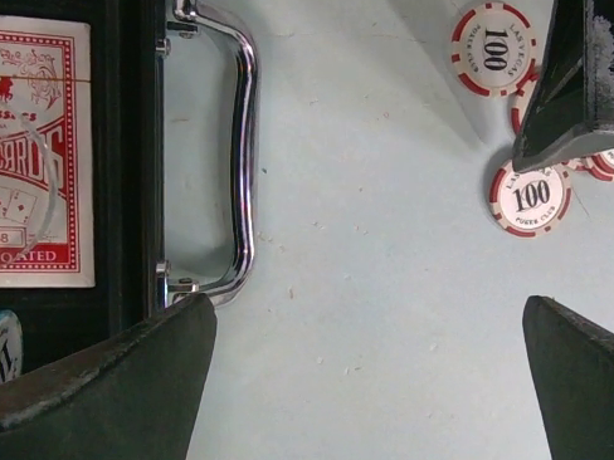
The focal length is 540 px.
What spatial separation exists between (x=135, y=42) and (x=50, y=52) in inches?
1.19

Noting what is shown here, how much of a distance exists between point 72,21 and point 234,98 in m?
0.061

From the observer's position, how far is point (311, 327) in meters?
0.239

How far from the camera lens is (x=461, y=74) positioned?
0.232 meters

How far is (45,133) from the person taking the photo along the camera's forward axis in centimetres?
19.4

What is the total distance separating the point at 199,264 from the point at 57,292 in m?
0.053

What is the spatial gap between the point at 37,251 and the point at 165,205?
49 millimetres

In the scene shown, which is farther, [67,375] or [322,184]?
[322,184]

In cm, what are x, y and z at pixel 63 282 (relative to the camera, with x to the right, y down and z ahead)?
(-8.4, 1.8, 20.0)

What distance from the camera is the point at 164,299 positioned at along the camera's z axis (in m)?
0.195

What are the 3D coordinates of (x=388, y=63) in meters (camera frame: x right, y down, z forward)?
(0.035, -0.071, 0.230)

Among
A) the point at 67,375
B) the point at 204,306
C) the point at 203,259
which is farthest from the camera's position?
the point at 203,259

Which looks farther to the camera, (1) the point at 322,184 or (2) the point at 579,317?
(1) the point at 322,184

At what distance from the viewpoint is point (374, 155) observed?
0.234 meters

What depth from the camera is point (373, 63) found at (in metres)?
0.229

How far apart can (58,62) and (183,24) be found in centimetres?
4.3

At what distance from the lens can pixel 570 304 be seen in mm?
254

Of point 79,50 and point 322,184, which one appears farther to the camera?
point 322,184

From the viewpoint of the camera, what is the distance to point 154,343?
113mm

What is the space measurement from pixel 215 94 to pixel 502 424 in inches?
8.04

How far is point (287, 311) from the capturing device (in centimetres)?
23.7

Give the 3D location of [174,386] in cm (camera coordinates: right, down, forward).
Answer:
(-2.9, 3.5, 12.4)

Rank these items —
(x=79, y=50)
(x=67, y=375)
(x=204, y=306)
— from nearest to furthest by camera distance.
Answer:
(x=67, y=375) → (x=204, y=306) → (x=79, y=50)
